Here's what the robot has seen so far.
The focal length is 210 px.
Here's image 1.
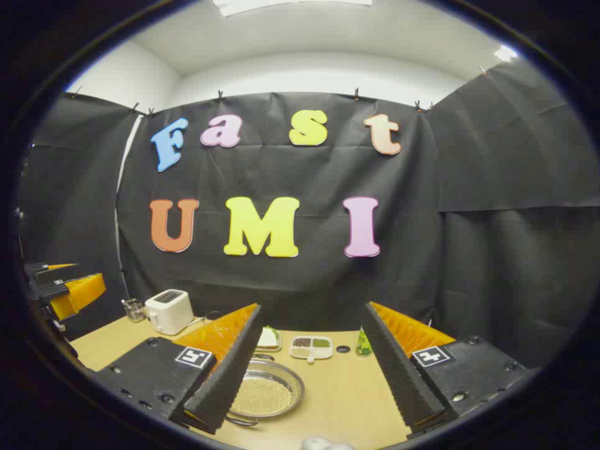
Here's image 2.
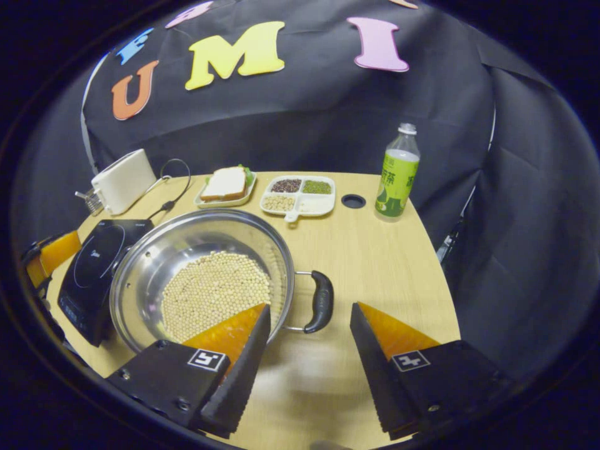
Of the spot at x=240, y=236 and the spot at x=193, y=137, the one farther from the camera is the spot at x=193, y=137.
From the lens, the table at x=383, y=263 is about 11.6 inches away.
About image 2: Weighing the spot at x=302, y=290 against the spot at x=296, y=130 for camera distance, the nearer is the spot at x=302, y=290.
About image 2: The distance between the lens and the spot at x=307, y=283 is 11.0 inches.
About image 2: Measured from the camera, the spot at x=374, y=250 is 12.5 inches away.
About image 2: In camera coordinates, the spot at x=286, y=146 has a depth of 25.1 inches.
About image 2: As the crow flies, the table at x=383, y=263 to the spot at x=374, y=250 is 1.3 inches.
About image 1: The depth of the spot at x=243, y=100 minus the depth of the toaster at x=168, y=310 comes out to 15.3 inches.
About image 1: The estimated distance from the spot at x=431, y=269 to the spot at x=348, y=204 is 23.0 inches.
